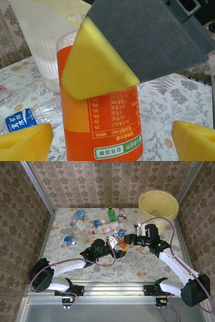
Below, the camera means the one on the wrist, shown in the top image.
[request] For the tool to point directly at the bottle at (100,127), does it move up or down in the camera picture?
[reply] up
